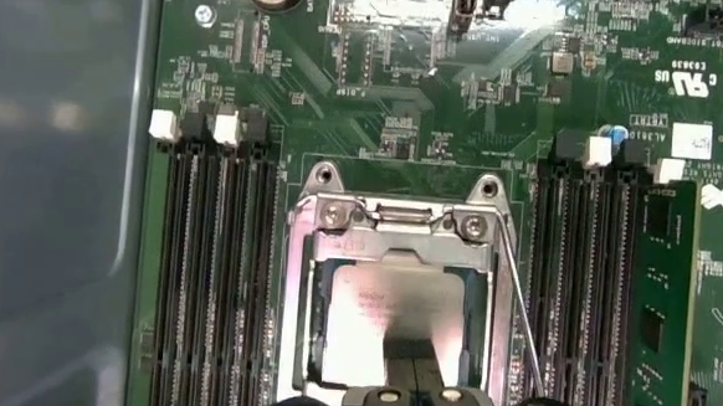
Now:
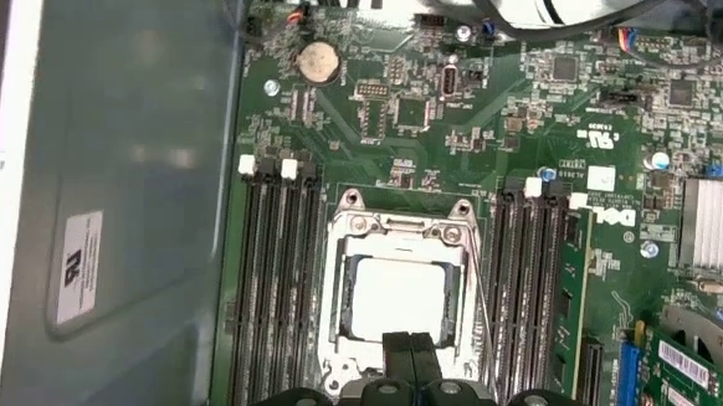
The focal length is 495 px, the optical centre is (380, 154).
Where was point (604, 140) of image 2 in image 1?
[695, 85]
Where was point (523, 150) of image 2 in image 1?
[576, 101]
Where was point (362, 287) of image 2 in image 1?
[340, 307]
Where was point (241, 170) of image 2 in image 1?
[155, 133]
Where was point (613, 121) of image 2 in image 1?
[707, 56]
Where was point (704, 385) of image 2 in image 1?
out of view
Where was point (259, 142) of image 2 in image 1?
[188, 95]
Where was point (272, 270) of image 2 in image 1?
[208, 282]
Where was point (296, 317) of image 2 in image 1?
[244, 352]
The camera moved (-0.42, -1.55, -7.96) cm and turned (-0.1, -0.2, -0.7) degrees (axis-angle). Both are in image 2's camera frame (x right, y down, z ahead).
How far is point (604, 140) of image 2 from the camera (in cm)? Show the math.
In image 1: (695, 85)
Lens distortion: small
Without the rotation = (695, 85) rotated by (0.1, 0.2, 0.7) degrees = (698, 88)
Disparity in x = 698 - 604 = 94 px
Pixels from centre = 698 - 380 = 318 px
Depth = (focal length × move right - pixels from centre × move ahead) / disparity = (495 × (-0.42) - 318 × (-7.96)) / 94 = (-207.9 - (-2531.28)) / 94 = 2323.38 / 94 = 24.7 cm
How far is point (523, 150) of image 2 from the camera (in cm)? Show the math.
In image 1: (576, 101)
Lens distortion: small
Without the rotation = (576, 101) rotated by (0.1, 0.2, 0.7) degrees = (579, 102)
Disparity in x = 579 - 523 = 56 px
Pixels from centre = 579 - 380 = 199 px
Depth = (focal length × move right - pixels from centre × move ahead) / disparity = (495 × (-0.42) - 199 × (-7.96)) / 56 = (-207.9 - (-1584.04)) / 56 = 1376.14 / 56 = 24.6 cm
